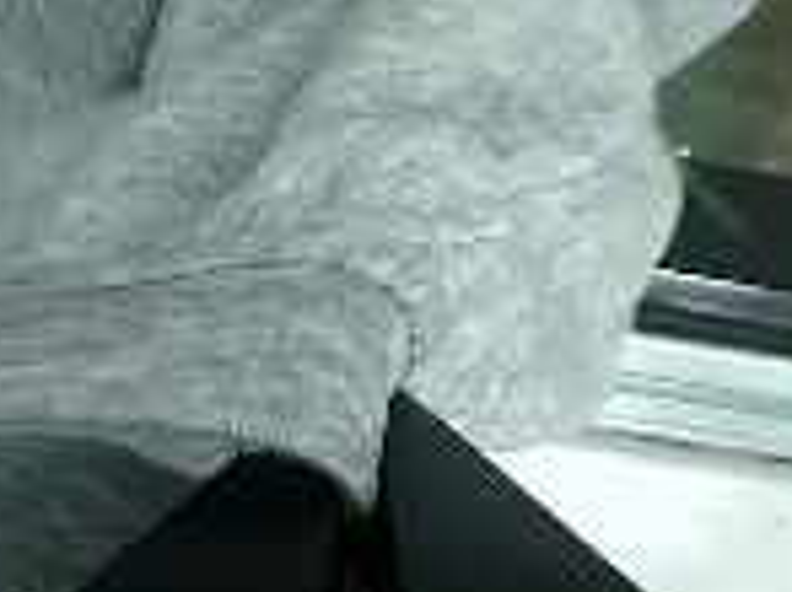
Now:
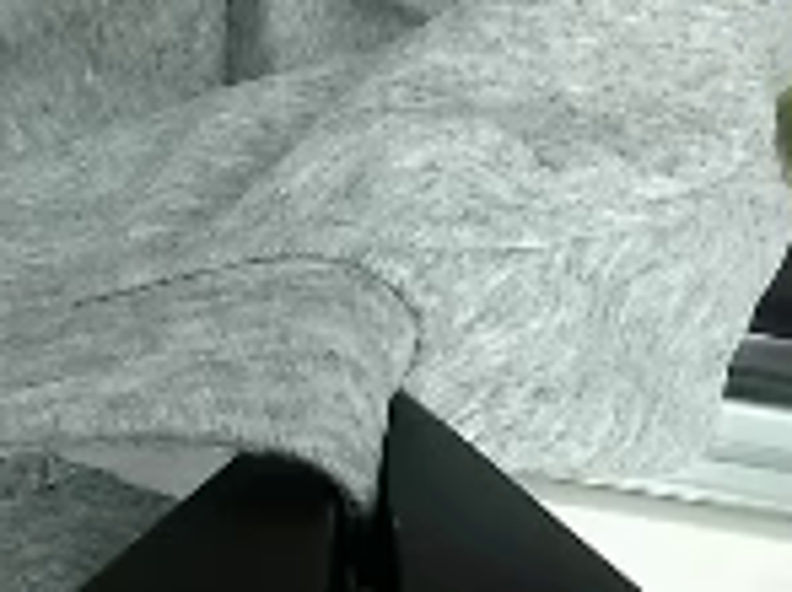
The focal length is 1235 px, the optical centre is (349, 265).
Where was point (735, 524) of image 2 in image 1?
[680, 457]
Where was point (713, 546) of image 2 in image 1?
[659, 477]
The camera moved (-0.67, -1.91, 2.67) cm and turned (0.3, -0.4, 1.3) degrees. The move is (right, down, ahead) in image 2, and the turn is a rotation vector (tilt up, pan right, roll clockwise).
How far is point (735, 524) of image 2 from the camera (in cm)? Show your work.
Match in image 1: (680, 457)
Lens distortion: small
Corrected for the turn = (680, 457) rotated by (-0.3, 0.4, -1.3) degrees = (694, 456)
Parallax in y = 456 - 524 = -68 px
Pixels from centre = 456 - 265 = 191 px
Depth = (focal length * move down - pixels from centre * move ahead) / parallax = (1235 * (-1.91) - 191 * 2.67) / (-68) = (-2358.85 - 509.97) / (-68) = -2868.82 / (-68) = 42.2 cm
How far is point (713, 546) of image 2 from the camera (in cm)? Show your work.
Match in image 1: (659, 477)
Lens distortion: small
Corrected for the turn = (659, 477) rotated by (-0.3, 0.4, -1.3) degrees = (673, 477)
Parallax in y = 477 - 546 = -69 px
Pixels from centre = 477 - 265 = 212 px
Depth = (focal length * move down - pixels from centre * move ahead) / parallax = (1235 * (-1.91) - 212 * 2.67) / (-69) = (-2358.85 - 566.04) / (-69) = -2924.89 / (-69) = 42.4 cm
